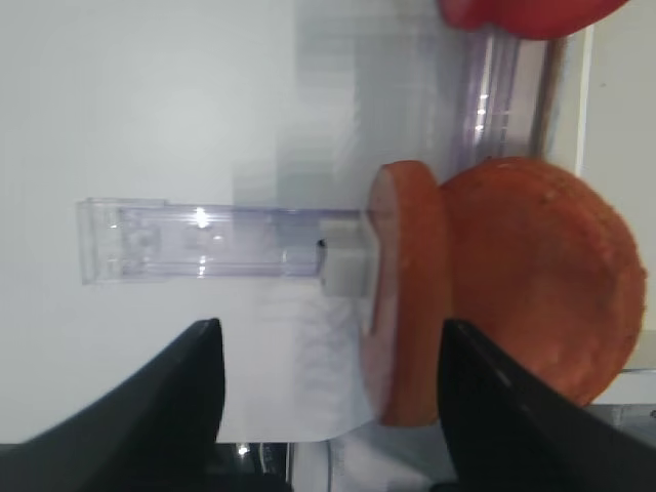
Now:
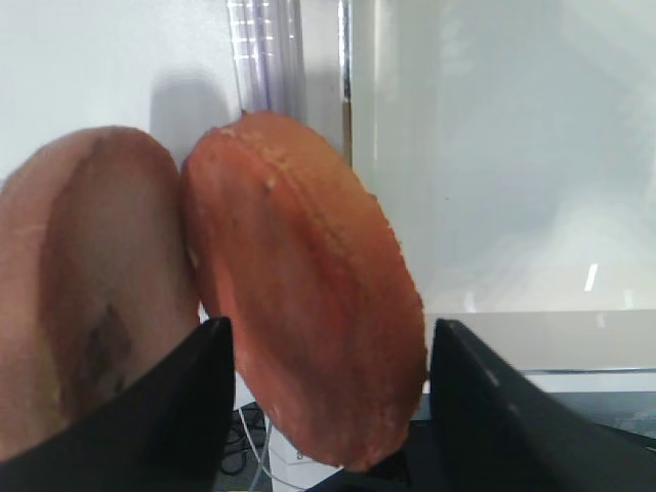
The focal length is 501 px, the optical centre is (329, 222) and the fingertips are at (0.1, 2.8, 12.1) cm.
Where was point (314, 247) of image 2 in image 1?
[586, 233]
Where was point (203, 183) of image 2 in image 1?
[461, 204]
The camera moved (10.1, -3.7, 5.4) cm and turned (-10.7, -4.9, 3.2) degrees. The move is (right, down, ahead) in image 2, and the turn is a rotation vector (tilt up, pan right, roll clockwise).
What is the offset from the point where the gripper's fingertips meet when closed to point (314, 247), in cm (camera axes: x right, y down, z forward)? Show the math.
In image 1: (586, 233)
Lens distortion: small
With the camera's turn undone = (586, 233) rotated by (10.7, 4.9, -3.2) degrees = (645, 120)
Shift in x = 645 - 314 = 331 px
Pixels from centre = 645 - 329 = 316 px
Depth = (focal length * move right - pixels from centre * move ahead) / shift = (501 * 10.1 - 316 * 5.4) / 331 = (5060.1 - 1706.4) / 331 = 3353.7 / 331 = 10.1 cm
Right of the camera = (x - centre x) * depth / focal length = (314 - 329) * 10.1 / 501 = -0.3 cm
Down from the camera = (y - centre y) * depth / focal length = (247 - 222) * 10.1 / 501 = 0.5 cm
From the fingertips = (right, down, depth) - fingertips = (-0.3, 0.5, 10.1) - (0.1, 2.8, 12.1) = (-0.4, -2.3, -2.0) cm
Between the fingers? no
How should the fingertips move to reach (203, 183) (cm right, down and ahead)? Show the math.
In image 1: (461, 204)
Lens distortion: small
With the camera's turn undone = (461, 204) rotated by (10.7, 4.9, -3.2) degrees = (508, 98)
Shift in x = 508 - 203 = 305 px
Pixels from centre = 508 - 329 = 179 px
Depth = (focal length * move right - pixels from centre * move ahead) / shift = (501 * 10.1 - 179 * 5.4) / 305 = (5060.1 - 966.6) / 305 = 4093.5 / 305 = 13.4 cm
Right of the camera = (x - centre x) * depth / focal length = (203 - 329) * 13.4 / 501 = -3.4 cm
Down from the camera = (y - centre y) * depth / focal length = (183 - 222) * 13.4 / 501 = -1.0 cm
From the fingertips = (right, down, depth) - fingertips = (-3.4, -1.0, 13.4) - (0.1, 2.8, 12.1) = (-3.5, -3.8, 1.3) cm
Between the fingers? no
